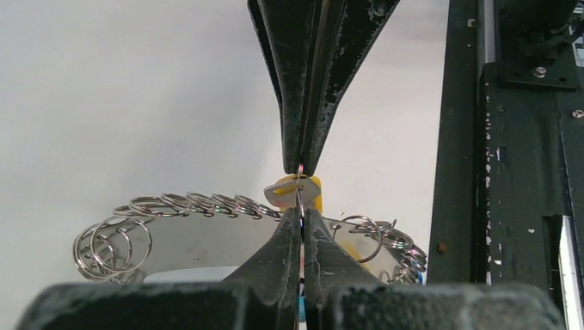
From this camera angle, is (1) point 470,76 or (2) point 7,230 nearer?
(2) point 7,230

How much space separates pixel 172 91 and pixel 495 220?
33.3 cm

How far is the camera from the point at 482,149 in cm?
31.8

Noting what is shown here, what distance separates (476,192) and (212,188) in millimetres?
223

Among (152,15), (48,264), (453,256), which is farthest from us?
(152,15)

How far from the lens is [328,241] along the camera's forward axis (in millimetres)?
108

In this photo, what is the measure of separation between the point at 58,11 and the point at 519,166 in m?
0.59

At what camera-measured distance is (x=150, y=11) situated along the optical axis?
499 mm

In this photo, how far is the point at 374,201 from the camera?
0.30 meters

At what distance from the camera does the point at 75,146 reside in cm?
37.2

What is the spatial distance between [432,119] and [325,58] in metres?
0.25

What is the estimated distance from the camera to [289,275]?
0.272 ft

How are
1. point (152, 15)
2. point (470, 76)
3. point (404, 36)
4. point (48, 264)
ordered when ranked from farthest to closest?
1. point (152, 15)
2. point (404, 36)
3. point (470, 76)
4. point (48, 264)

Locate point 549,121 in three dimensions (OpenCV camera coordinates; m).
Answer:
(0.228, -0.039, 0.318)

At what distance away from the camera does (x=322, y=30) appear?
11.3 cm

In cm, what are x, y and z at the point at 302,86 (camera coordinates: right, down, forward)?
(0.4, -2.6, 12.5)

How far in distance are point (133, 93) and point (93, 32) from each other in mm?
143

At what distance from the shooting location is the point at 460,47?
404 millimetres

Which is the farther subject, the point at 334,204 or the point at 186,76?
the point at 186,76

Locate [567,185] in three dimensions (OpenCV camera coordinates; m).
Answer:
(0.218, 0.016, 0.281)

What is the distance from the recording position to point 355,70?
12.2 cm

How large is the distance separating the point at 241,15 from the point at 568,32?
0.37m
